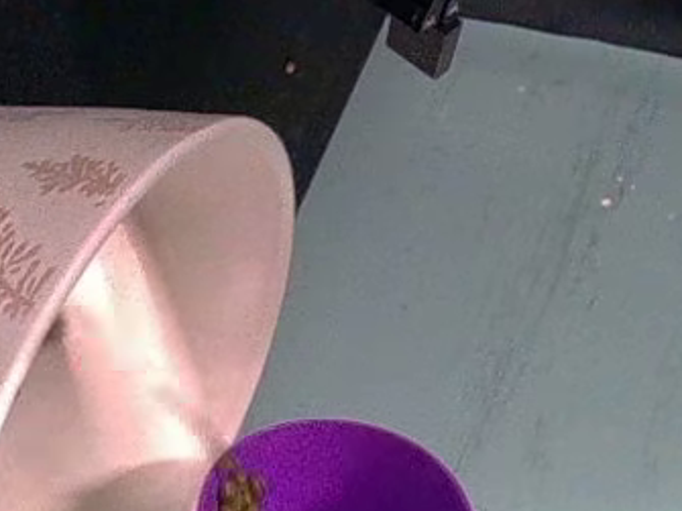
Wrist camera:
Quick sanity check: pixel x=361, y=259 more than 40 centimetres out from the camera?

yep

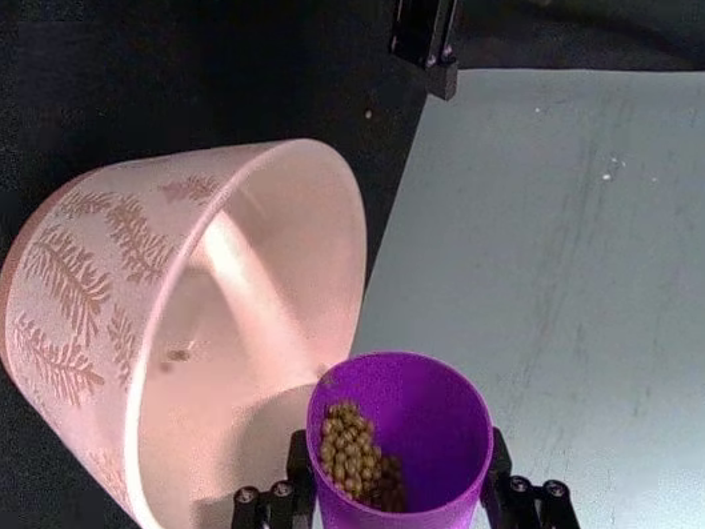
Quick sanity check: the cup at x=431, y=432 more than 40 centimetres out from the camera?

nope

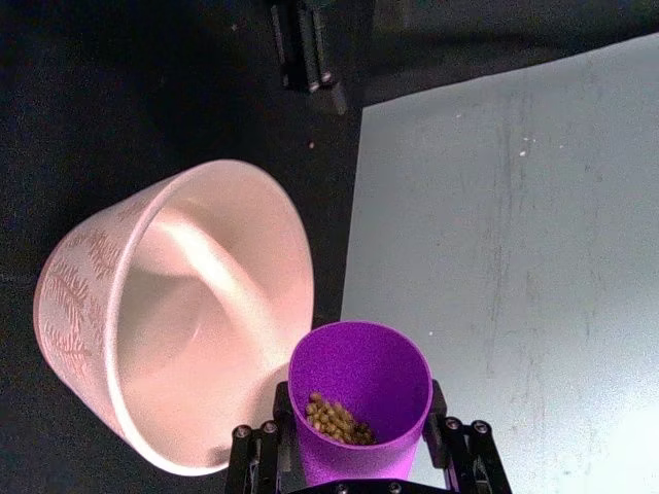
Quick sanity check: the cup at x=360, y=386 more than 40 centimetres out from the camera?

nope

